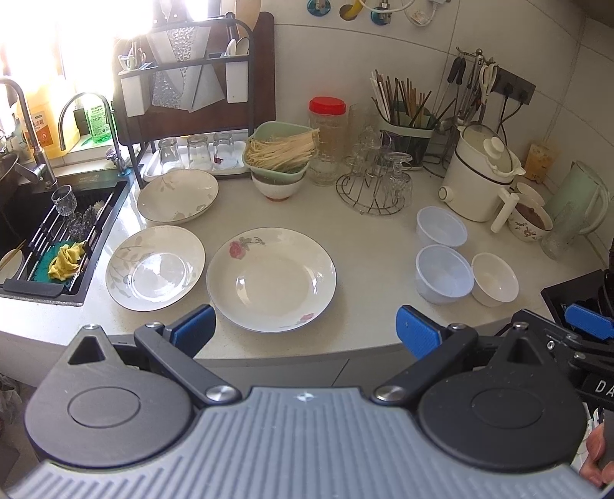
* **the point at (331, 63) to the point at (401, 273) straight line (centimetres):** 53.9
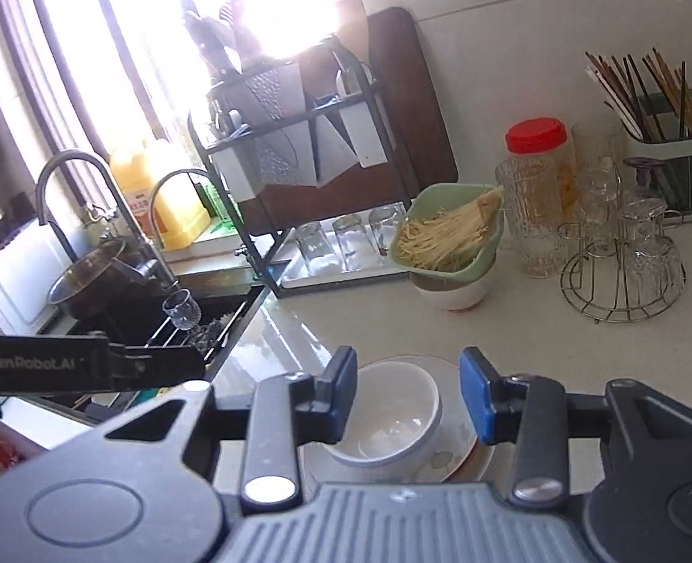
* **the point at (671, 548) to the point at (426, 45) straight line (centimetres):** 71.1
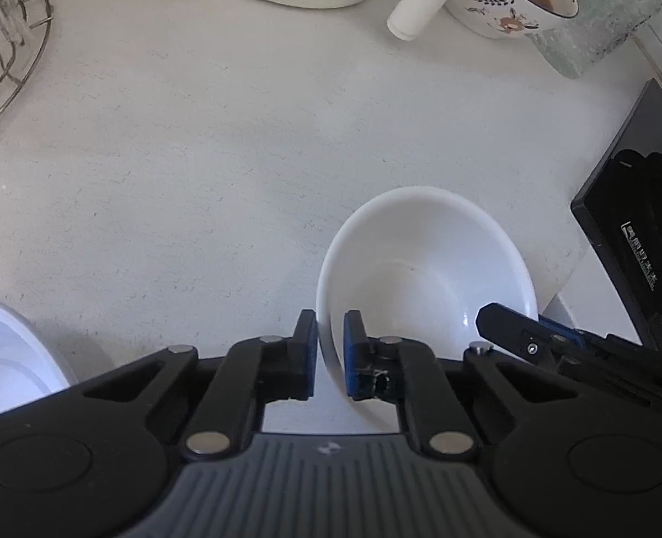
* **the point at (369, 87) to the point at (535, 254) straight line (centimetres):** 16.9
